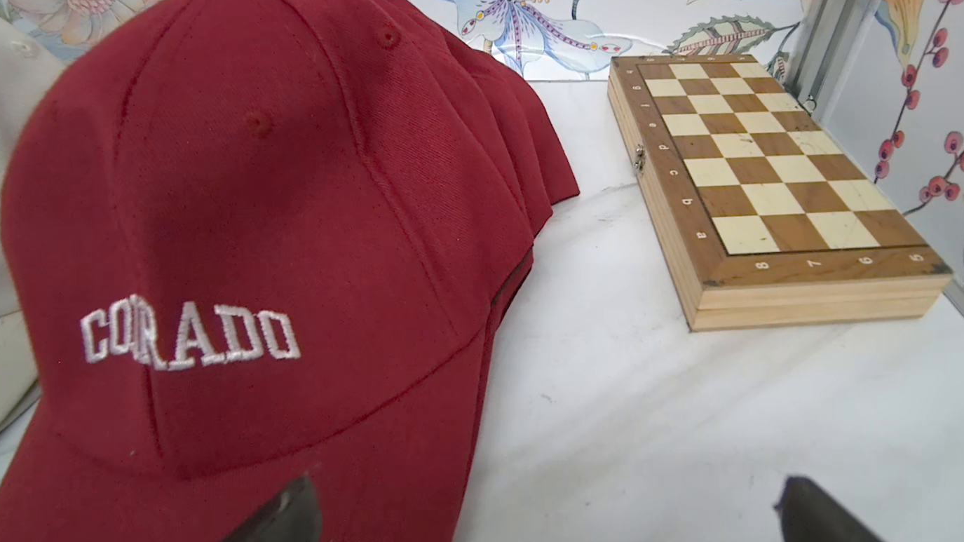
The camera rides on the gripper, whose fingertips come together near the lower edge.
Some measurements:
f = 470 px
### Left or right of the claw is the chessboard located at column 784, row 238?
right

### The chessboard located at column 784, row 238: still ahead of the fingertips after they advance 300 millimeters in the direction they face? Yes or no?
no

